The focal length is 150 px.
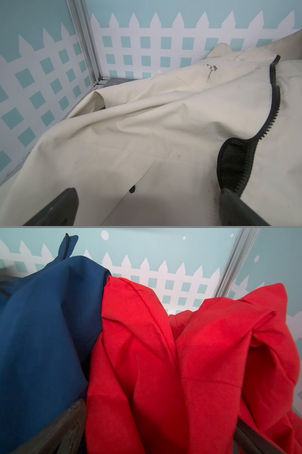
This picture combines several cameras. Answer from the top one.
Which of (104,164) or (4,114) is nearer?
(104,164)

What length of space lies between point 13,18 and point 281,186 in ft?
1.513

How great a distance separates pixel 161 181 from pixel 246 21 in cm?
39.2

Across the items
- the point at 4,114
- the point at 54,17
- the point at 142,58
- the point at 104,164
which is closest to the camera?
the point at 104,164

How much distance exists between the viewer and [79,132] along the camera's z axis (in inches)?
5.50

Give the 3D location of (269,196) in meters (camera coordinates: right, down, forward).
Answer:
(0.123, 0.081, 0.153)

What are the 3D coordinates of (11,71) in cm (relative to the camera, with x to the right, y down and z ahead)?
(-25.7, -7.1, 26.0)

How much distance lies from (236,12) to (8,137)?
1.772 feet

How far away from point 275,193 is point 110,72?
488 mm

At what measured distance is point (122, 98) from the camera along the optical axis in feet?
0.601

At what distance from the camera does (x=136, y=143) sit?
0.171 meters

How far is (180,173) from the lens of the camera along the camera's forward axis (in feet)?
0.606

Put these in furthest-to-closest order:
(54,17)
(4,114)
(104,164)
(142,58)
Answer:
(142,58) > (54,17) > (4,114) > (104,164)

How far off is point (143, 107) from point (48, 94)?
29.3 cm

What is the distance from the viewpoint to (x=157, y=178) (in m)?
0.173

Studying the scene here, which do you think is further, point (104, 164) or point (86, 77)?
point (86, 77)

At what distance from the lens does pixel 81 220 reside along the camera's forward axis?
13.4cm

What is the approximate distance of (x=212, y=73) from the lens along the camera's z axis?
0.246 metres

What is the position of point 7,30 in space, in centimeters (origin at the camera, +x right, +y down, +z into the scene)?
(-25.2, -13.5, 24.9)

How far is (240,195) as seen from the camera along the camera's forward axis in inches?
5.98

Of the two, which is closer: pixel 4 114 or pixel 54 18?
pixel 4 114

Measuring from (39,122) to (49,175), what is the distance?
26.6 centimetres

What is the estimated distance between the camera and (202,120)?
0.539ft
